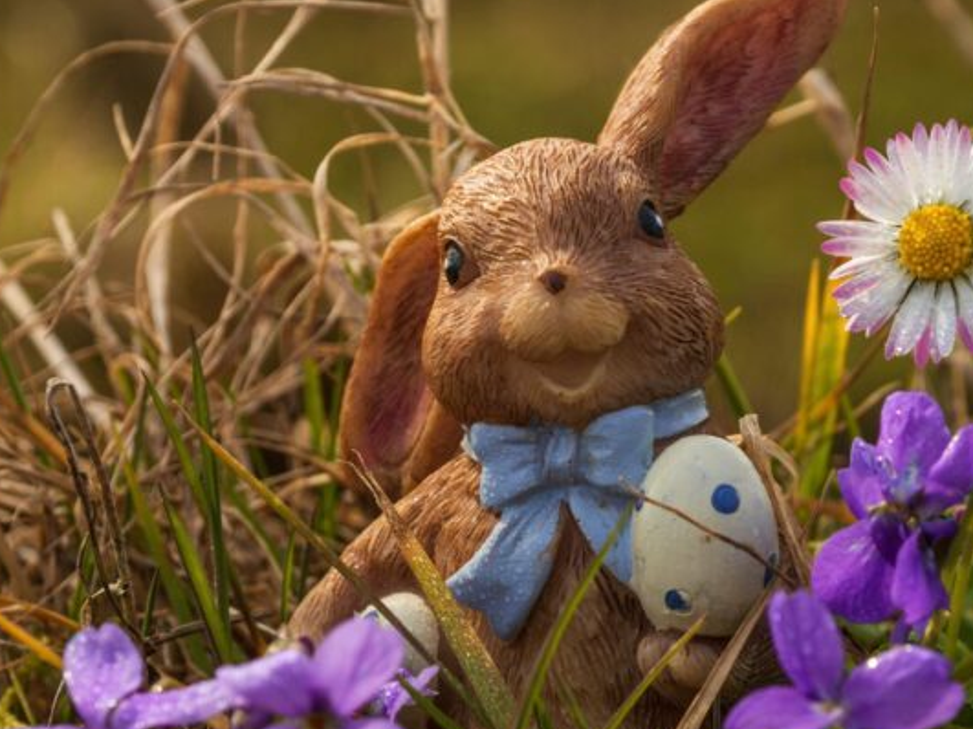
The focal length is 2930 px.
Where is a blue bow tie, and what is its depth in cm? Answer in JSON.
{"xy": [557, 484], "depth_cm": 30.1}
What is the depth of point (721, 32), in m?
0.32
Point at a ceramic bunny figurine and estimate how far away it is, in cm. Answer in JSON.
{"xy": [561, 365], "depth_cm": 29.8}
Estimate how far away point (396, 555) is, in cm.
30.5
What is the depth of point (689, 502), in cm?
29.3
